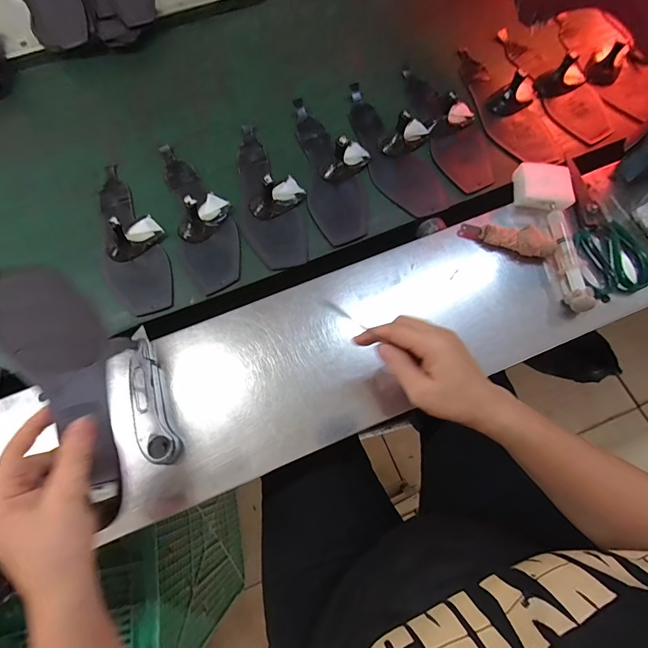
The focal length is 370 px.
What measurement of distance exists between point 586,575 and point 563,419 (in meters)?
1.172

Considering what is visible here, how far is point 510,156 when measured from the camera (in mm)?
563

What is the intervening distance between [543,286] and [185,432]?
0.480 meters

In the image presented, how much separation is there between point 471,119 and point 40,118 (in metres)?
0.716

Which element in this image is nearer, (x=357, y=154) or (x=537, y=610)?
(x=537, y=610)

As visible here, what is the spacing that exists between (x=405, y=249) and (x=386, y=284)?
6.3 cm

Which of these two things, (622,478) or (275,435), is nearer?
(622,478)

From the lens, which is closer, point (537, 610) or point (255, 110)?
point (537, 610)

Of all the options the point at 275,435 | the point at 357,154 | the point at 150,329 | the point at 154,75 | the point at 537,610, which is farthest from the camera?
the point at 154,75

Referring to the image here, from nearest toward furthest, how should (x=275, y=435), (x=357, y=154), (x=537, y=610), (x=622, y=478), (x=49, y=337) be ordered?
(x=537, y=610) < (x=622, y=478) < (x=49, y=337) < (x=275, y=435) < (x=357, y=154)

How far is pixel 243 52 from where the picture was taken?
0.645m

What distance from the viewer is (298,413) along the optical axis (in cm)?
43.1

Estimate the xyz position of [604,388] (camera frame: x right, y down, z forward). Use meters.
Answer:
(0.899, 0.207, 1.188)

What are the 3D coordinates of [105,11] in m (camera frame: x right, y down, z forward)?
(-0.387, -0.554, 0.659)

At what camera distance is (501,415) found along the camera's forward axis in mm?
316

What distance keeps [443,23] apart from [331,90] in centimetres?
36.3

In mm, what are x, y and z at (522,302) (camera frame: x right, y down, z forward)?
(251, -27, 469)

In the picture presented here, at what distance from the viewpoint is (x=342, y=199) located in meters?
0.547

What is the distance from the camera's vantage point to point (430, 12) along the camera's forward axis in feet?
2.602

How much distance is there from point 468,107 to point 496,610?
0.662m

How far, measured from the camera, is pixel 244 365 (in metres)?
0.446

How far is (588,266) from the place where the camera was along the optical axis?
1.588 feet

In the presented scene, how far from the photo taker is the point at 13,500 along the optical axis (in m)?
0.267
